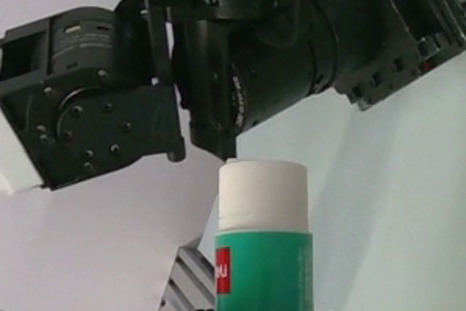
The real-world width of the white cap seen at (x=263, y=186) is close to 0.017 m.
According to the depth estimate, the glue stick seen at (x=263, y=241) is 0.123 m from the camera.
